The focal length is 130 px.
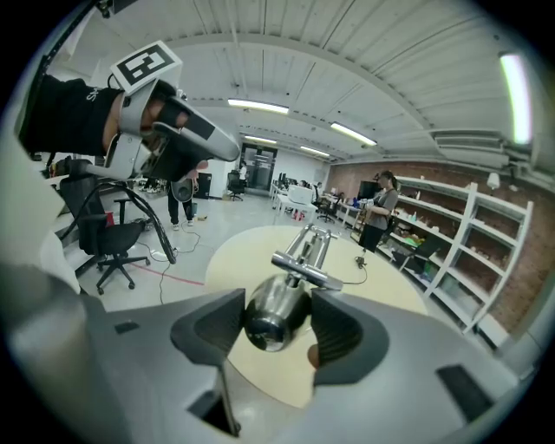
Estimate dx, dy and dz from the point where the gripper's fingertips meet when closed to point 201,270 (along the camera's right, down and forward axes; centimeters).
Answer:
(-86.3, 47.4, 118.1)

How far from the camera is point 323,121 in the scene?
8.919 feet

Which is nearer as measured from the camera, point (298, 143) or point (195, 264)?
point (195, 264)

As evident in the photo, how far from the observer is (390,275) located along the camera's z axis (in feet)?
1.812

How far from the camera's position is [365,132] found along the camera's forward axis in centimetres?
256.2

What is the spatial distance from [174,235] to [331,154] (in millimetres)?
5538

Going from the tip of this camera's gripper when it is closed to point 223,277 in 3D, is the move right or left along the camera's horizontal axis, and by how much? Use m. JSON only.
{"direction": "left", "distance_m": 0.173}

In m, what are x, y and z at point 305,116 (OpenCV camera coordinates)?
(0.643, -2.634, 2.640)

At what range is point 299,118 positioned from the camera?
2653mm

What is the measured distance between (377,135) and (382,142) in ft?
1.261

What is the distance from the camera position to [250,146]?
4.665m

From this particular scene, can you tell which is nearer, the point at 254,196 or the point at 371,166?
the point at 371,166

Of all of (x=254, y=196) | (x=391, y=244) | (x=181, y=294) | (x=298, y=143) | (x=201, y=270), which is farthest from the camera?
(x=254, y=196)

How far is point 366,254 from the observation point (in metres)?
0.737

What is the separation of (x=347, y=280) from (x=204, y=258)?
1602 millimetres

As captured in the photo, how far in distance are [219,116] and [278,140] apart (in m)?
2.188

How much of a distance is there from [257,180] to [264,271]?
5065mm

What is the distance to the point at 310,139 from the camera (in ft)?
13.757

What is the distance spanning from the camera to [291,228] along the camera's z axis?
3.023 ft

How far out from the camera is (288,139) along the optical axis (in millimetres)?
4319

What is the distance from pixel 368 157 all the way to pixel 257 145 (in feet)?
13.587

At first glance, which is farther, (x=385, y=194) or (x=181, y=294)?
(x=385, y=194)

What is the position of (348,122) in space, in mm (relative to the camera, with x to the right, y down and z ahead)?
(1641, -2419, 2442)

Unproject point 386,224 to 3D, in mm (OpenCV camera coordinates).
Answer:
(1411, 3, 1442)

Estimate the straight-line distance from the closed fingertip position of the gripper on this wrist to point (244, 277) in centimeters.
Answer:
34.4

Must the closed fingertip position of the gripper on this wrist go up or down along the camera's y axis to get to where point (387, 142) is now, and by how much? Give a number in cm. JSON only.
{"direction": "up", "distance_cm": 222.3}

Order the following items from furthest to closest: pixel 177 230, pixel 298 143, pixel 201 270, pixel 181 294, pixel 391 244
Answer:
1. pixel 298 143
2. pixel 391 244
3. pixel 177 230
4. pixel 201 270
5. pixel 181 294
